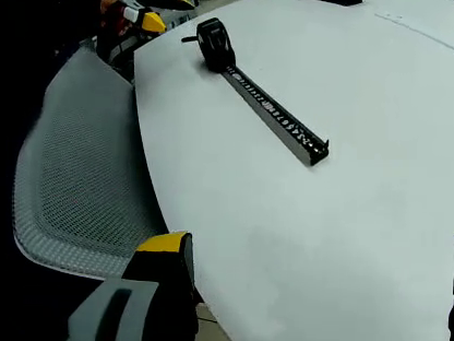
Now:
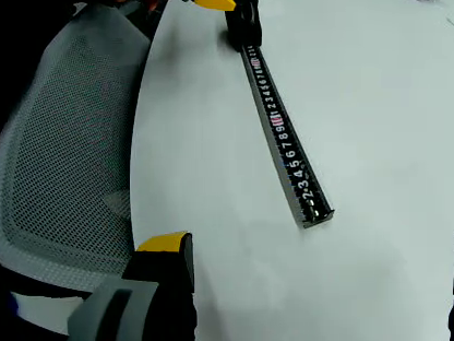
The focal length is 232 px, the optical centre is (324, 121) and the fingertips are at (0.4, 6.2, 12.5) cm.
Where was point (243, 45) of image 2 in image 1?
[223, 67]
